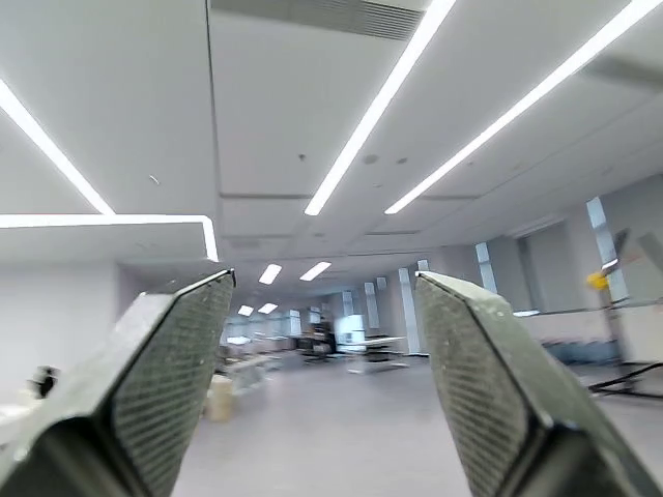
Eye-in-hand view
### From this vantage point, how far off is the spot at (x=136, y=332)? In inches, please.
2.4 inches

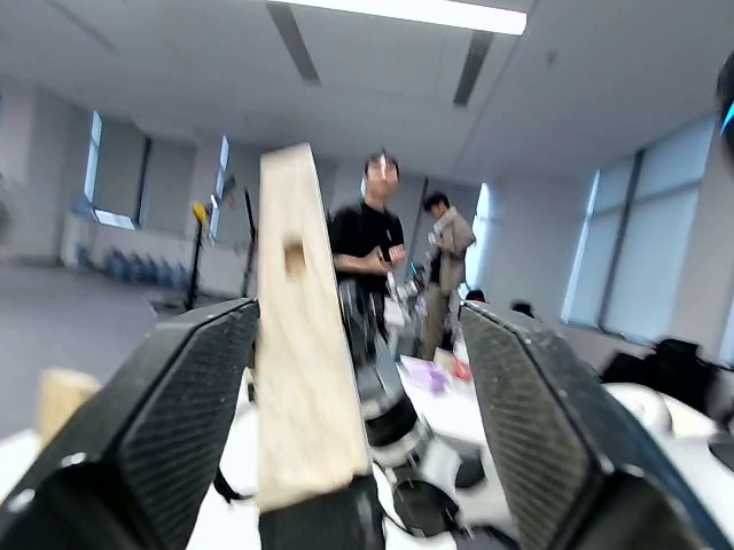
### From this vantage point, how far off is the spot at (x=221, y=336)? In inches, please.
3.1 inches

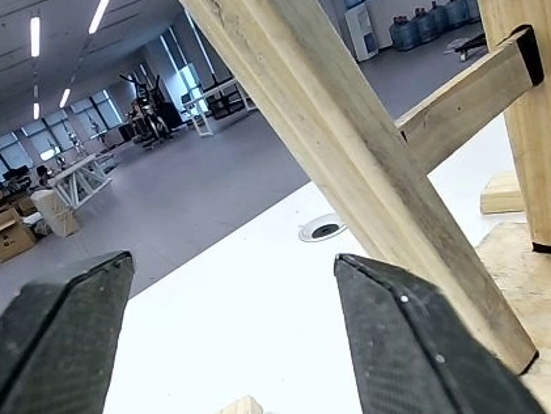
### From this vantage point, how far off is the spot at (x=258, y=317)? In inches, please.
13.2 inches

